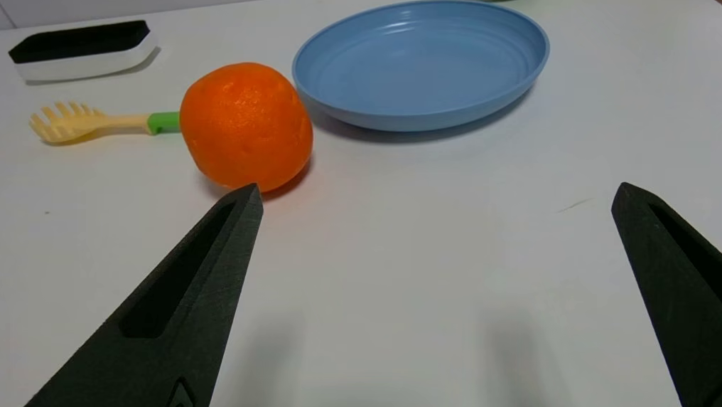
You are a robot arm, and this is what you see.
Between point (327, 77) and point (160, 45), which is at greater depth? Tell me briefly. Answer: Of point (327, 77) and point (160, 45), the camera is farther from point (160, 45).
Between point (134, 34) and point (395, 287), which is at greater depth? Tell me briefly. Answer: Of point (134, 34) and point (395, 287), the camera is farther from point (134, 34).
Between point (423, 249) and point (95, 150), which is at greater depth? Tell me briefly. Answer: Of point (423, 249) and point (95, 150), the camera is farther from point (95, 150).
